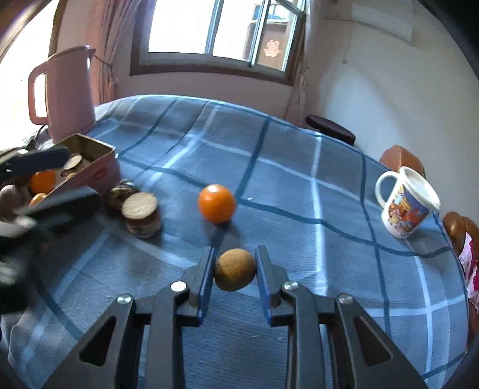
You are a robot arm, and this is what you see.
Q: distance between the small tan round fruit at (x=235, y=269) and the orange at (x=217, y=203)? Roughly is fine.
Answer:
around 8 cm
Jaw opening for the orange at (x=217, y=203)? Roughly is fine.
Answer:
around 4 cm
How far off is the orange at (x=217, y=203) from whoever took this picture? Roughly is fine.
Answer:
around 17 cm
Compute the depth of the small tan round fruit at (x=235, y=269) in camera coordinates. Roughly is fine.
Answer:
around 10 cm
